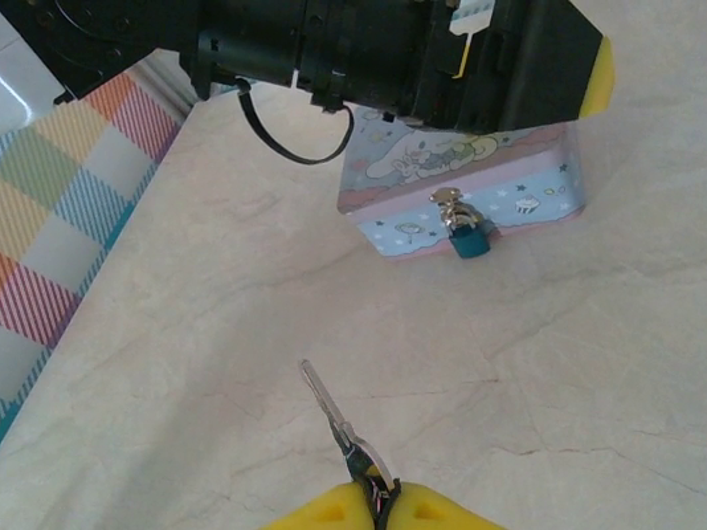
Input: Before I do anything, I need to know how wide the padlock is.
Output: 1.0 inches
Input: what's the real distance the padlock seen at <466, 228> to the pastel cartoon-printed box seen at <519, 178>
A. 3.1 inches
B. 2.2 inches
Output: B
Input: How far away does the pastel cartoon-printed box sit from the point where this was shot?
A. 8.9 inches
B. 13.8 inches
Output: B
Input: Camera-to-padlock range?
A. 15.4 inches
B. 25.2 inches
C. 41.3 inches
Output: A
